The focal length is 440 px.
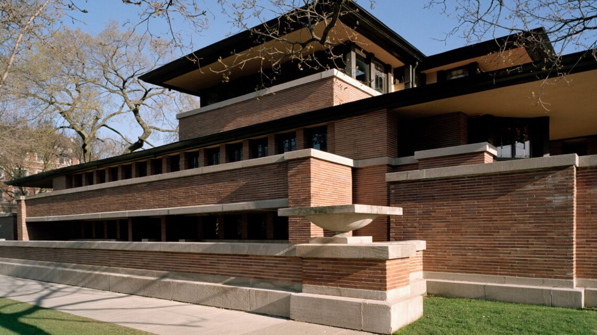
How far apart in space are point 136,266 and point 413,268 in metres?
8.82

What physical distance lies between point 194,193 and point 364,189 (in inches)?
273

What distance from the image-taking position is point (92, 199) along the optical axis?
894 inches

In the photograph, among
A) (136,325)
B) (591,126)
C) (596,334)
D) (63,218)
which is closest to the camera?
(596,334)

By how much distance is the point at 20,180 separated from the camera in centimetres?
2897

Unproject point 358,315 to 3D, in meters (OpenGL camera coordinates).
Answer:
(1.16, -2.84, -8.47)

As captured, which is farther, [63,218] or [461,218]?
[63,218]

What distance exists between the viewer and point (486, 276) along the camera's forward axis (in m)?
10.6

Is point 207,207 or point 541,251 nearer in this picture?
point 541,251

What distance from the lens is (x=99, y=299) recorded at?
522 inches

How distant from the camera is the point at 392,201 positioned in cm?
1234

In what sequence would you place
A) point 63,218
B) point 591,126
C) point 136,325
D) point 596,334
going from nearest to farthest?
point 596,334 < point 136,325 < point 591,126 < point 63,218

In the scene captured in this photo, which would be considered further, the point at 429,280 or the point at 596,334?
the point at 429,280

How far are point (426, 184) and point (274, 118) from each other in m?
8.68

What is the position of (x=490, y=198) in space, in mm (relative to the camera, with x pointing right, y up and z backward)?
(4665, -764, -10773)

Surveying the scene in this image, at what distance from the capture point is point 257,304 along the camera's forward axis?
34.6ft

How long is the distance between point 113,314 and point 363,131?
362 inches

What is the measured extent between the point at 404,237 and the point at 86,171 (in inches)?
811

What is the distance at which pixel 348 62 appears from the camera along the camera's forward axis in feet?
57.2

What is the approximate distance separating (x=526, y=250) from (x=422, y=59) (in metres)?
12.8

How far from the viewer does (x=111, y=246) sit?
1534 centimetres

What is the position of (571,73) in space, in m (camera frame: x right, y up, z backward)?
(7.04, 2.43, -11.43)

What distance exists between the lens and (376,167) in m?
14.4
